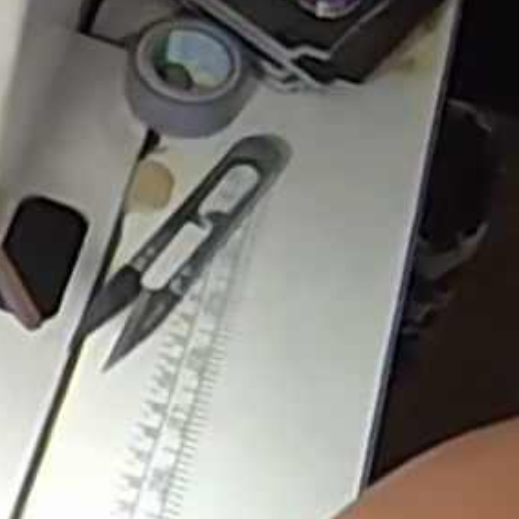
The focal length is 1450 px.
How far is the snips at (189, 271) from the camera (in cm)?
55.5
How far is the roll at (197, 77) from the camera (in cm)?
59.1
